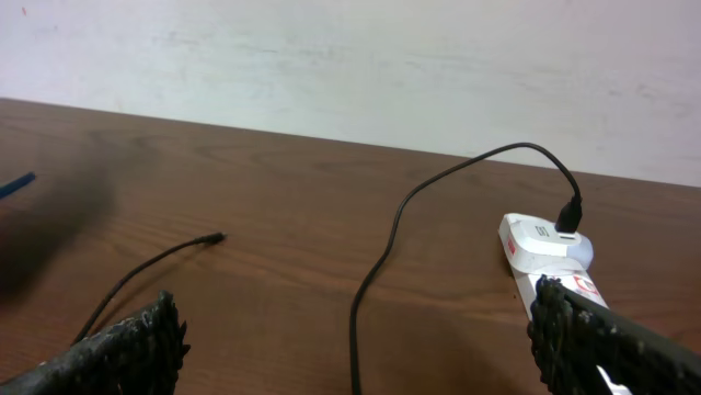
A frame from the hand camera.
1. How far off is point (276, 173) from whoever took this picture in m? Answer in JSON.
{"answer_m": 0.512}
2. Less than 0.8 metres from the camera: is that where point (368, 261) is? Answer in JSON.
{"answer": true}
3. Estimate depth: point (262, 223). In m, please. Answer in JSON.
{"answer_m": 0.409}
